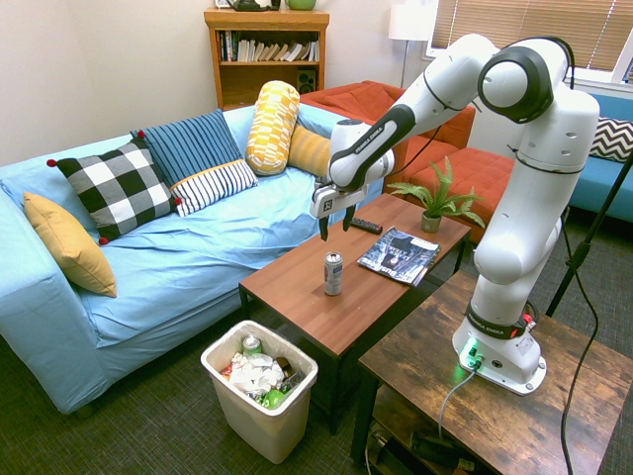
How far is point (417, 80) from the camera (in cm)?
77.8
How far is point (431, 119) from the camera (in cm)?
77.9
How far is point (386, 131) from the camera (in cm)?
80.7
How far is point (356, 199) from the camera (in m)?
1.143
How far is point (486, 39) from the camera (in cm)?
69.3
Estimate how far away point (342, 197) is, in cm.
109.9
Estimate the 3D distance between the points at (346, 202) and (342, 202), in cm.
1.7
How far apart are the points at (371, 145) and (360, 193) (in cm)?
31.2
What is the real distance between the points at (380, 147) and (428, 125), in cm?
10.5
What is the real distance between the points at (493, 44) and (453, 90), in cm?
9.7
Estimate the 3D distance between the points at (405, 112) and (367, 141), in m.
0.100
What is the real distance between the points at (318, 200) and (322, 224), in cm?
10.3
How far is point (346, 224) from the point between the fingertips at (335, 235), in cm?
4.7
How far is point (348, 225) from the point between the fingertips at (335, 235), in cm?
4.9
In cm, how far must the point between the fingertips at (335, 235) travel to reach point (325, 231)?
6.9
